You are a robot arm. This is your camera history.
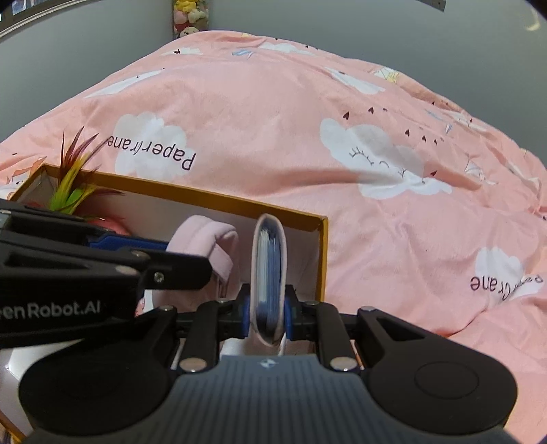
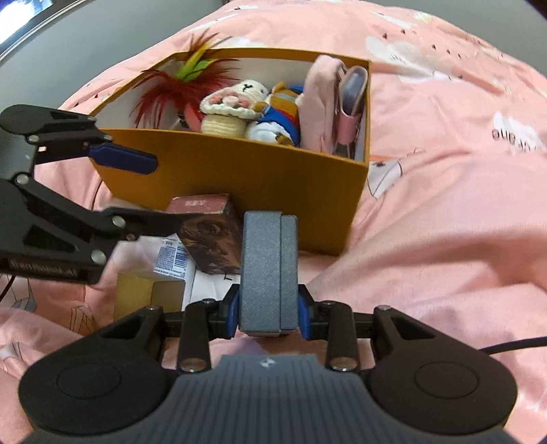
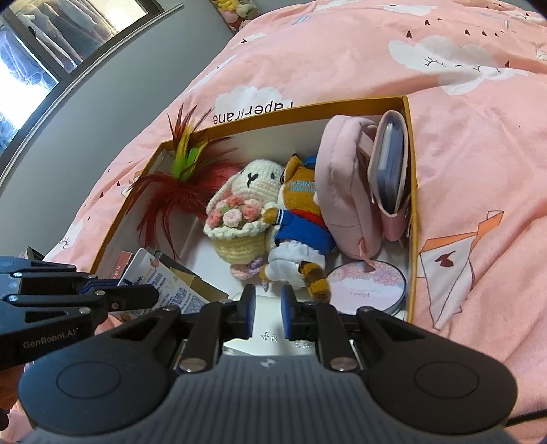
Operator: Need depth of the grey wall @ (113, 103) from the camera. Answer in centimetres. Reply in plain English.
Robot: The distance from the camera to the grey wall @ (113, 103) comes out to 109 centimeters.
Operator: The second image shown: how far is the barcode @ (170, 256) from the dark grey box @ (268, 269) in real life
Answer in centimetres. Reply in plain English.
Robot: The actual distance between the dark grey box @ (268, 269) and the barcode @ (170, 256) is close to 16 centimeters.
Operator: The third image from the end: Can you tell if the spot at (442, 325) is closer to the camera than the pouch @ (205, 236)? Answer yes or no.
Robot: no
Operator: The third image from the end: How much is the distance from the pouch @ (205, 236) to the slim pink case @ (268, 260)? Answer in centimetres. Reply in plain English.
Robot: Going straight from the pouch @ (205, 236) to the slim pink case @ (268, 260) covers 4 centimeters.
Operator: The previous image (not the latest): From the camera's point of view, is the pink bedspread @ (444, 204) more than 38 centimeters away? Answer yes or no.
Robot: no
